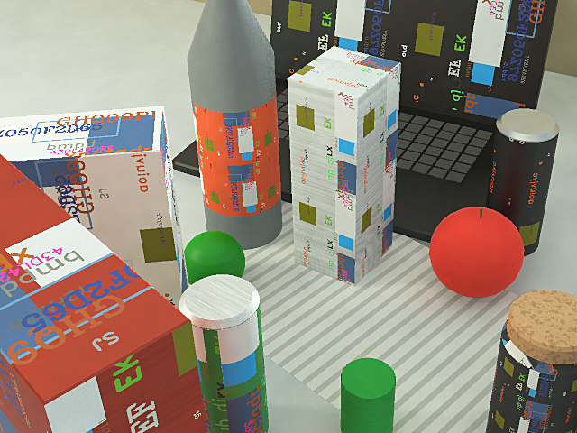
Tell me if the cylinder seen at <367, 397> is nearer to the camera than 40 cm. Return a boolean. -> False
100 cm: is the box seen at <343, 161> farther than that from the camera? Return a boolean. -> False
Guess how far pixel <497, 153> is from the lens. Reply in plain English. -> 72.6 cm from the camera.
Need depth of the can seen at <522, 170> from the camera. Reply in plain English. -> Estimated at 71.6 cm.
How far away from the viewer does pixel <8, 18> sit? Reply in plain English. -> Its depth is about 128.9 cm.
For this photo, is pixel <111, 81> or pixel <0, 176> closer to the camera? Reply in plain English. -> Pixel <0, 176> is closer to the camera.
Distance, the cylinder seen at <367, 397> to the box seen at <343, 161>? Reply in plain English. -> Estimated: 20.0 cm.
